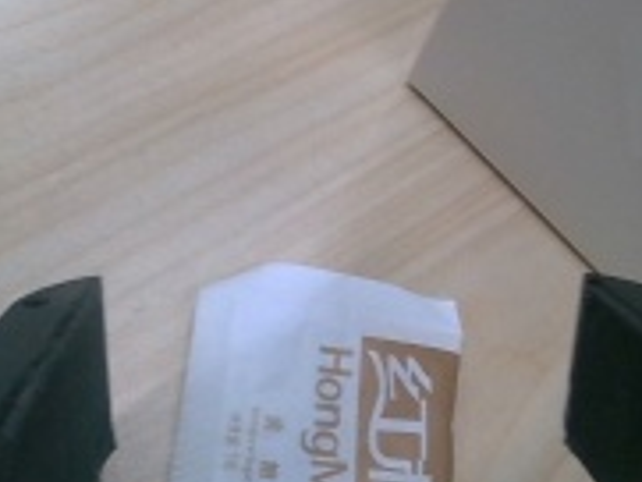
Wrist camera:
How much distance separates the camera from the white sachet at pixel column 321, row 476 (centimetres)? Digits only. 12.4
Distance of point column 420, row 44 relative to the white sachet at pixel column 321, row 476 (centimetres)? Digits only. 11.1
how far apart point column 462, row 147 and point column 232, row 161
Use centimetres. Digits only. 5.4
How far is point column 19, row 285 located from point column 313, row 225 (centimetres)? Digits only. 5.8
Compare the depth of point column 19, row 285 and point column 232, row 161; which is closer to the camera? point column 19, row 285
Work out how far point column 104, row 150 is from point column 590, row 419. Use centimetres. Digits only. 10.3
